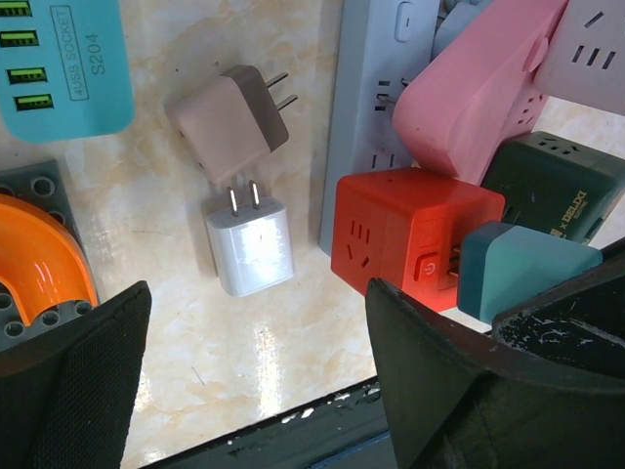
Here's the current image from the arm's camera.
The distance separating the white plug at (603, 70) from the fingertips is 0.188 m.
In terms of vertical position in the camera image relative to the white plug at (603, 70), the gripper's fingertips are further down.
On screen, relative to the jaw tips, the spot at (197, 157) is higher.
